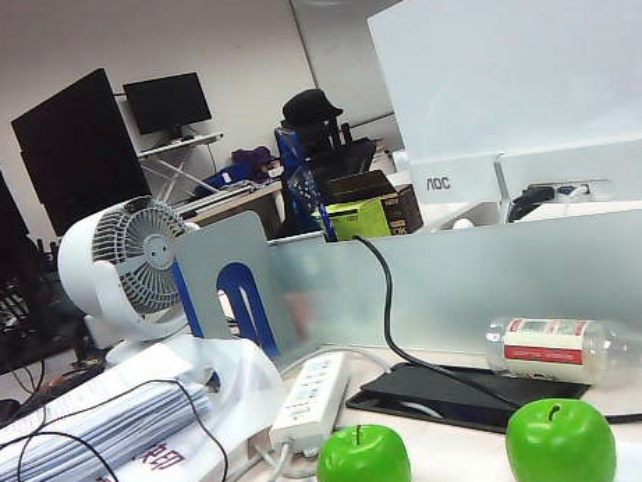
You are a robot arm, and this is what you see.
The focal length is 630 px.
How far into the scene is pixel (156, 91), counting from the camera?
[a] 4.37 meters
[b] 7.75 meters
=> a
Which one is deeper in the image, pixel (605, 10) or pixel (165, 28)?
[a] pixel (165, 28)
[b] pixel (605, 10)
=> a
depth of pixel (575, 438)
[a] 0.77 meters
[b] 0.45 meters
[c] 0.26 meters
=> b
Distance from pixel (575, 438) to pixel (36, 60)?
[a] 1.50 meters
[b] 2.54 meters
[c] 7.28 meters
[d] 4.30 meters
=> d
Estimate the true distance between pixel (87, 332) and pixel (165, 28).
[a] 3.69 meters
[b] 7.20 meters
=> a
